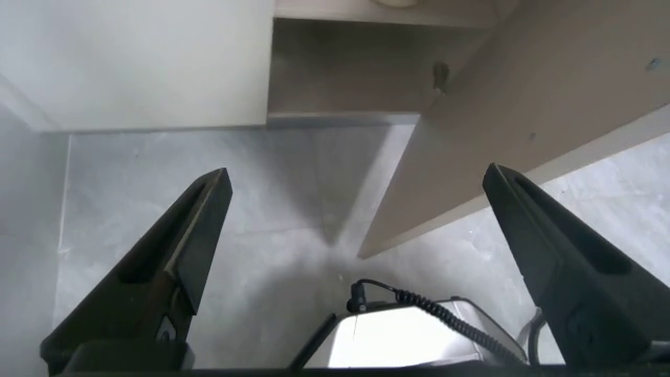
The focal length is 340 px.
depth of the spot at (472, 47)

around 63.1 cm

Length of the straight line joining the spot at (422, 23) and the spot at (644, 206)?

around 108.8 cm

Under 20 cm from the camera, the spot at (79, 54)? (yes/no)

no

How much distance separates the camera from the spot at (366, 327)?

around 52.6 cm

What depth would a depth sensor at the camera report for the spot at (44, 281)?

around 63.2 cm

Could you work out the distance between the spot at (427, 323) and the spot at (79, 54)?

around 65.3 cm

